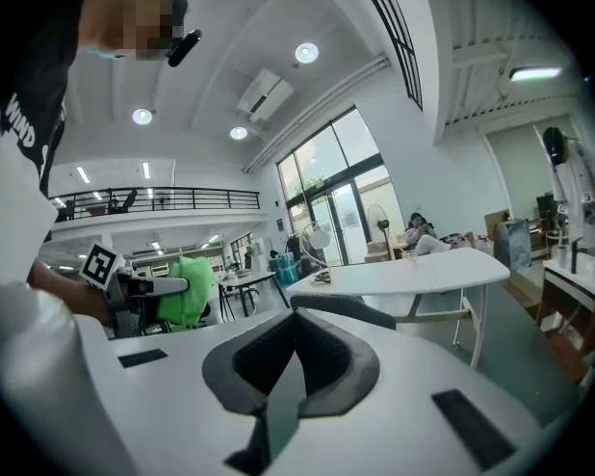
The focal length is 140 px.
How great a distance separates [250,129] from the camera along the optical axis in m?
4.36

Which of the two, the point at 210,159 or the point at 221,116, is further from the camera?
the point at 210,159

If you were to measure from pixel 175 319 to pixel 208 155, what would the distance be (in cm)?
668.2

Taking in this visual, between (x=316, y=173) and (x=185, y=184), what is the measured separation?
15.600 feet

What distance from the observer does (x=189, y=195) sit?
4245 millimetres

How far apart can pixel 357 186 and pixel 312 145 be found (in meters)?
2.30

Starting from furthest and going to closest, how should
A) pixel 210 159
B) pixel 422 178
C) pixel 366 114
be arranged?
pixel 210 159, pixel 366 114, pixel 422 178

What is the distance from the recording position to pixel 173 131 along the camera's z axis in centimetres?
359.7

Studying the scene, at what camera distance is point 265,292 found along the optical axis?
4.01 meters

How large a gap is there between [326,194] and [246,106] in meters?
3.68

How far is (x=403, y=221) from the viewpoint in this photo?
2.96 m

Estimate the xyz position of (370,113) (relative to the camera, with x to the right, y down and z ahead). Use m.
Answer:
(1.943, -3.289, 2.907)

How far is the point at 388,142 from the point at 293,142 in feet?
10.58

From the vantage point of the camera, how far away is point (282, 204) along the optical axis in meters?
5.48

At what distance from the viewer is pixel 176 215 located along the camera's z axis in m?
3.58

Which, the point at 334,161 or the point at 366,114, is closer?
the point at 366,114

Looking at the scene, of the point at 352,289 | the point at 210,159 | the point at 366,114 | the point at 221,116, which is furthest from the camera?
the point at 210,159

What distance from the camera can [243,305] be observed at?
1.64 meters

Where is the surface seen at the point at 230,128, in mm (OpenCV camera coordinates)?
(-2588, -4270, 4551)

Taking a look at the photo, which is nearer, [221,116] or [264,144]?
[221,116]

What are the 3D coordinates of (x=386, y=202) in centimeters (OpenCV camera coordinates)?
(230.1, -90.2, 337.3)

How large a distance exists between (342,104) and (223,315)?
6.22m

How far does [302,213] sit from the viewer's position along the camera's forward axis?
5202mm
